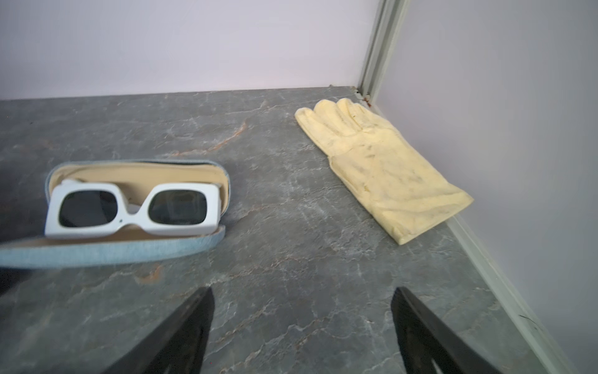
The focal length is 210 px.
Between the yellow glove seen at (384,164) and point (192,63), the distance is 13 in.
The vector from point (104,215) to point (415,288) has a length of 11 in.
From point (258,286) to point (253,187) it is 4 in.
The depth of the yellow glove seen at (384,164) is 11 in.
